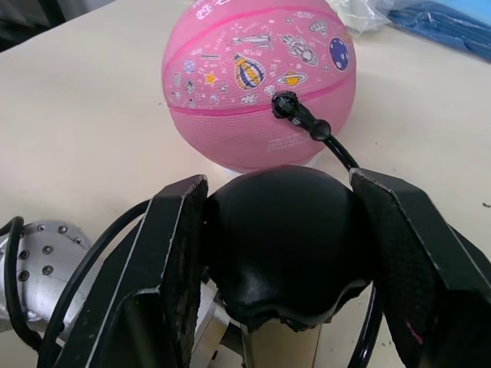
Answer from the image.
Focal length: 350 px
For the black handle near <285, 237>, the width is 40 millimetres.
